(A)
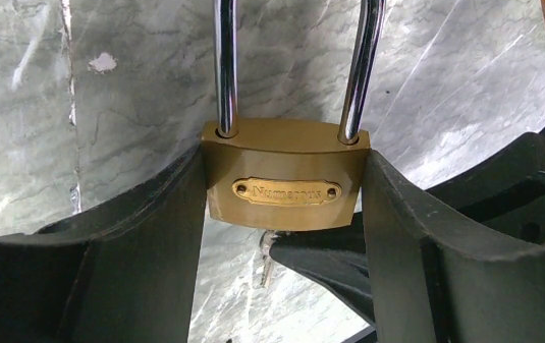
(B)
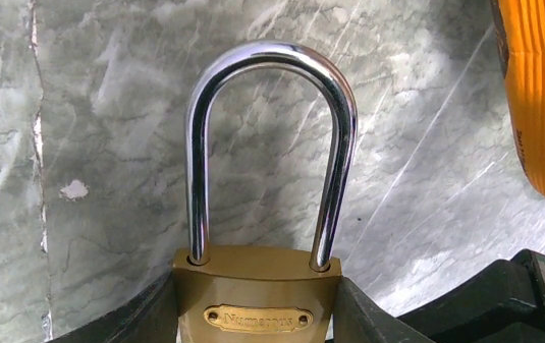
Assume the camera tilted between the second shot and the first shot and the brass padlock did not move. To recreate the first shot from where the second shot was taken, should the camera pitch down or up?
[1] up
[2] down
2
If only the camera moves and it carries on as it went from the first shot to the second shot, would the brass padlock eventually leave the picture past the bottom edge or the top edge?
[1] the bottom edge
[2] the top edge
1
